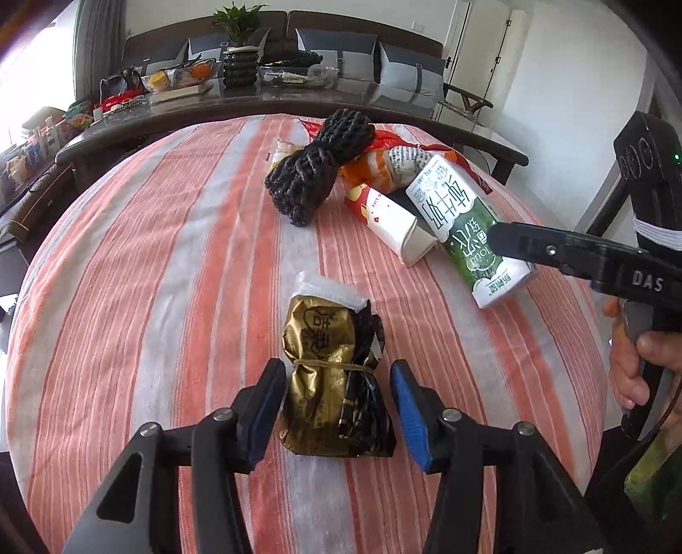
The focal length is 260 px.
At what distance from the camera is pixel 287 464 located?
97mm

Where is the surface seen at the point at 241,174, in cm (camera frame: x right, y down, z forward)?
(-9.8, -12.4, 23.8)

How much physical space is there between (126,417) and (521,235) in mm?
225

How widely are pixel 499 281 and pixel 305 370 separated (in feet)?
0.44

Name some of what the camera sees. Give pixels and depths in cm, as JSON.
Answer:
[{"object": "worktop", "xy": [128, 341], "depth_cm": 11.6}]

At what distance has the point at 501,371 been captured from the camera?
0.467 feet

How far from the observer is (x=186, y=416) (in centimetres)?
10.1

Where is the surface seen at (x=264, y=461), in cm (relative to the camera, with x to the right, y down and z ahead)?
(-3.2, 7.5, 9.7)

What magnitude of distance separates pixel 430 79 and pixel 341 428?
2.26 m

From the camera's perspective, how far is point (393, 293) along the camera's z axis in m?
0.17

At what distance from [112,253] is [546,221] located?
2.34 meters

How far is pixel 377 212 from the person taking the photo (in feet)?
0.61

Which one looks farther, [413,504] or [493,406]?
[493,406]

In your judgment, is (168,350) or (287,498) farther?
(168,350)

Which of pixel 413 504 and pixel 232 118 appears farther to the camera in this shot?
pixel 232 118

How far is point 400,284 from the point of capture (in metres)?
0.17

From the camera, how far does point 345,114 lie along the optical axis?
0.645ft

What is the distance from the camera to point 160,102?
43.5 cm
